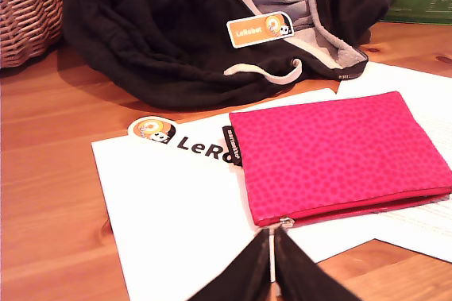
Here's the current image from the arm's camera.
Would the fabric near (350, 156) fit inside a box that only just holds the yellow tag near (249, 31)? no
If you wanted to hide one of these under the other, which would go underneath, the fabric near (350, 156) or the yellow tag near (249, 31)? the yellow tag
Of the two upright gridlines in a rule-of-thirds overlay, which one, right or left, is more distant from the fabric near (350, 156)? left
